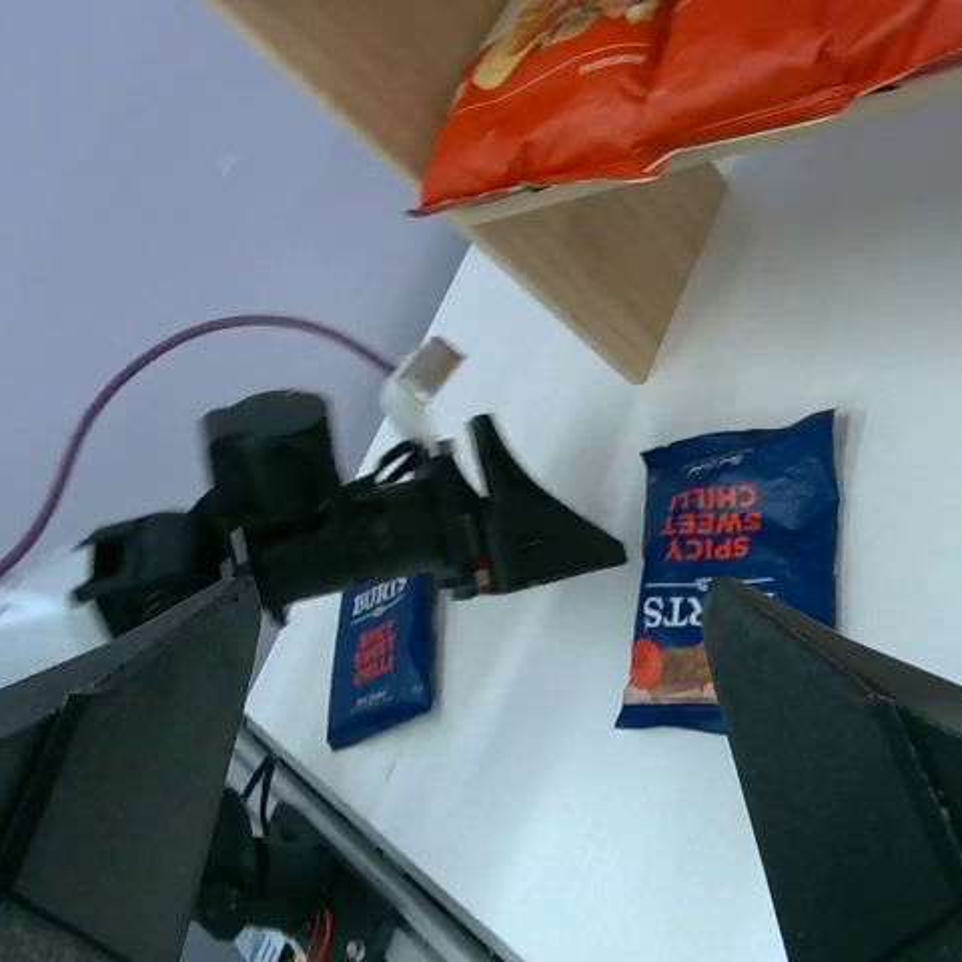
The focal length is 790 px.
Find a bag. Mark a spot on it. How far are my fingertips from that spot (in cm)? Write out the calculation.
Where the fingertips would meet: pixel (477, 592), depth: about 14.9 cm
Bag: pixel (744, 502), depth: about 47.7 cm
Forward = object depth - fingertip depth = 47.7 - 14.9 = 32.8 cm
Right of the fingertips: about 15.8 cm
Down from the fingertips: about -1.2 cm
Distance = sqrt(forward^2 + right^2 + down^2) = sqrt(32.8^2 + 15.8^2 + (-1.2)^2) = 36.4 cm
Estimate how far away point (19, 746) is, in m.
0.07
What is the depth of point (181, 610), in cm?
12.2
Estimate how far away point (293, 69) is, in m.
0.43
